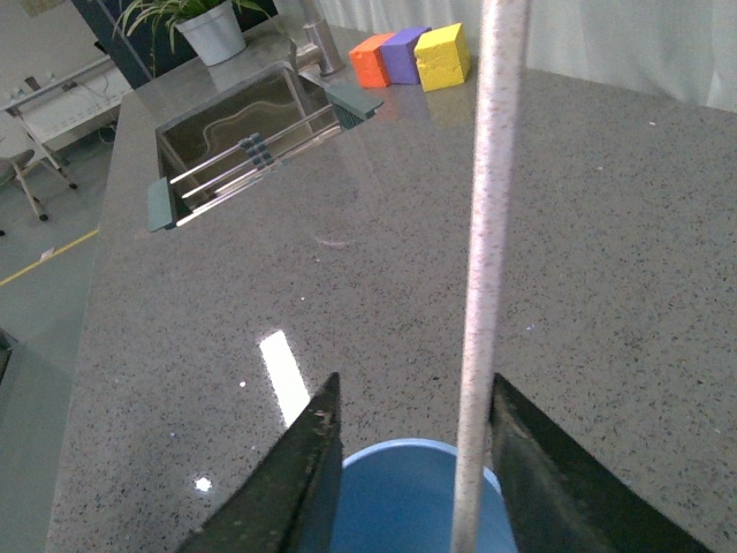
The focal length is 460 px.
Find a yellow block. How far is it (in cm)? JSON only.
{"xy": [441, 51], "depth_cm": 59.0}
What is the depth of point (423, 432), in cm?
27.2
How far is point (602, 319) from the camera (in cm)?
28.1
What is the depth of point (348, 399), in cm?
31.0
